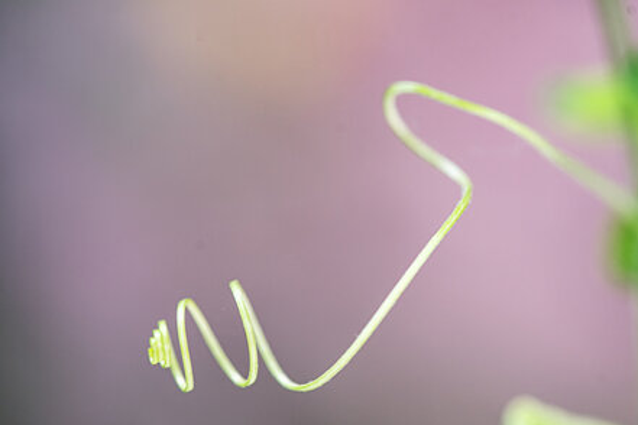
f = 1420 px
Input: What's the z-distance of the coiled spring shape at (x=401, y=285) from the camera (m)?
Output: It's about 0.158 m away.
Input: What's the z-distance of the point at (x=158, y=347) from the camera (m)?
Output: It's about 0.162 m away.
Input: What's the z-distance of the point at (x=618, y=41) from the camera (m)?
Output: It's about 0.189 m away.
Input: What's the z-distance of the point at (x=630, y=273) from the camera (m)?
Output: It's about 0.208 m away.
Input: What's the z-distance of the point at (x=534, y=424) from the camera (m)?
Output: It's about 0.191 m away.
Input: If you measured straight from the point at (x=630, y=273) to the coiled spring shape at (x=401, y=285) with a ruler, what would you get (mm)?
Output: About 61 mm.
